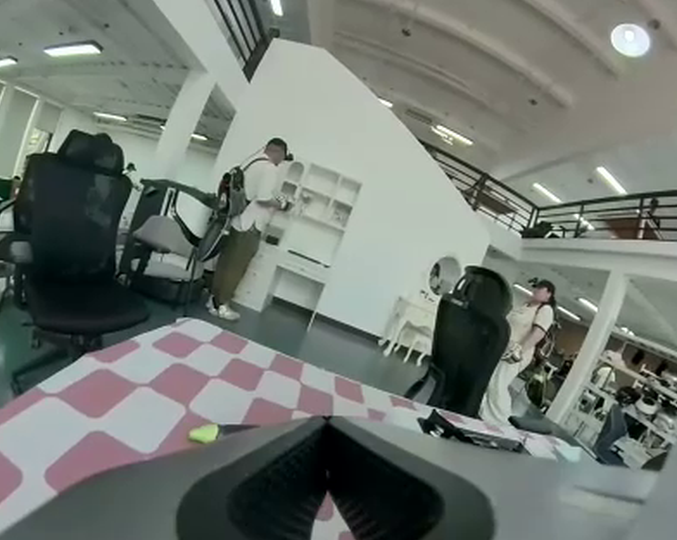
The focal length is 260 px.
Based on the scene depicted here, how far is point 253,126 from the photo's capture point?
309.4cm

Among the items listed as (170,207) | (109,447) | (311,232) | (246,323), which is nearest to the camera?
(109,447)

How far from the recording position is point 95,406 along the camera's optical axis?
0.194 meters

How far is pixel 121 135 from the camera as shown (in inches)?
151.82

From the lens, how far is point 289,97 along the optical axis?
3.079 meters

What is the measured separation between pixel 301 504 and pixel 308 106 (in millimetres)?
3775

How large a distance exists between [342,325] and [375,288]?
642 millimetres

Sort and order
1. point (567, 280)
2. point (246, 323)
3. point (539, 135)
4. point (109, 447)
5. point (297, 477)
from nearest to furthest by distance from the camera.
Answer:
point (297, 477) → point (109, 447) → point (246, 323) → point (567, 280) → point (539, 135)

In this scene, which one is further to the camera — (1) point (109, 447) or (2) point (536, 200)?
(2) point (536, 200)

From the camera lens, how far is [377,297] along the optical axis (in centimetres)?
335.2

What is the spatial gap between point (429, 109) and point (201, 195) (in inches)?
203.35

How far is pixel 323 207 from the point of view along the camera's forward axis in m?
3.219

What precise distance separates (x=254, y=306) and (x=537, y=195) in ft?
20.867

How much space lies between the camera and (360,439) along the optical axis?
0.267 feet

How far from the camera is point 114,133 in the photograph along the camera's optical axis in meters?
3.830

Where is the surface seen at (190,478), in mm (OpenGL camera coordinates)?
(-39, -54, -49)

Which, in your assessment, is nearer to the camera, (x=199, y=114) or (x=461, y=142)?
(x=199, y=114)

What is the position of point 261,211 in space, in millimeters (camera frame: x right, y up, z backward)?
(-702, 549, -2314)

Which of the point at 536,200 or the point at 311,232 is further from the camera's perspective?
the point at 536,200

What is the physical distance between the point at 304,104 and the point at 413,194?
183.1cm

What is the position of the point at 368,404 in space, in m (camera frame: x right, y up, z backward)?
(0.061, -0.263, -0.466)

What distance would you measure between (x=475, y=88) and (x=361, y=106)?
339.3 centimetres

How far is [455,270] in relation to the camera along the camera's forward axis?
342.7 cm
